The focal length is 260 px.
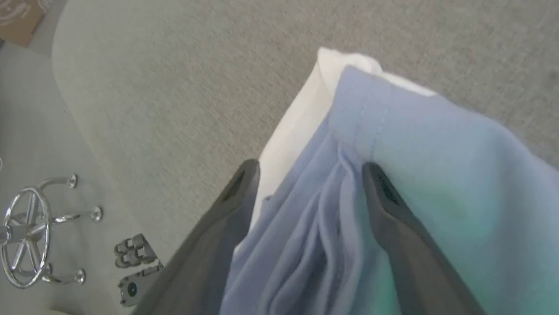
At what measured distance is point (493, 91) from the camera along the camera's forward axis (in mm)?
98

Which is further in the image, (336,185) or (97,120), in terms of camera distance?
(97,120)

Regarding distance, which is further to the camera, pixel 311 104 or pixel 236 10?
pixel 236 10

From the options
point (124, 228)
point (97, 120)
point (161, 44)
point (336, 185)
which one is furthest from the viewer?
point (124, 228)

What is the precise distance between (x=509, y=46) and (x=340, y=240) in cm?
10.8

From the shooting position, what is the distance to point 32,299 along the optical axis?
949 millimetres

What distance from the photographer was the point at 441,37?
4.28 inches

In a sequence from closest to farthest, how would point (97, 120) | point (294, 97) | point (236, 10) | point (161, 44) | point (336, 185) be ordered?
1. point (336, 185)
2. point (294, 97)
3. point (236, 10)
4. point (161, 44)
5. point (97, 120)

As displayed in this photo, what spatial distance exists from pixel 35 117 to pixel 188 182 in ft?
4.710

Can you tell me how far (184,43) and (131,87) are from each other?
2.46 inches

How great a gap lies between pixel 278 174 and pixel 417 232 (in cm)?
7.9

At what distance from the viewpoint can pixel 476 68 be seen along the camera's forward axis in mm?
101

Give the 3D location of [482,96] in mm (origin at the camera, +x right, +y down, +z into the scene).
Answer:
(84, -25, 99)

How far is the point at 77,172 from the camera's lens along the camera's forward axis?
0.944 metres

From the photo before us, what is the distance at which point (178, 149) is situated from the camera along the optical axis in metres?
0.183

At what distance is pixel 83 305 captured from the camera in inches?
32.18

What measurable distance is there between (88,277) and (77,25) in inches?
32.40

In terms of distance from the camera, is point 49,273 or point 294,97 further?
point 49,273

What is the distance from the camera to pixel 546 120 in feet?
0.292

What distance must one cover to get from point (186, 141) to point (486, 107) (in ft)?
0.552

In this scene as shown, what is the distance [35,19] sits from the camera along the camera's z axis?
142.5 centimetres

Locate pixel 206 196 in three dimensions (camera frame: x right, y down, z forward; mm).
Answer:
(-45, 24, 168)

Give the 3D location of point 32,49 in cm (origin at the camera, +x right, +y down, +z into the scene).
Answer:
(-127.2, -55.2, 135.1)
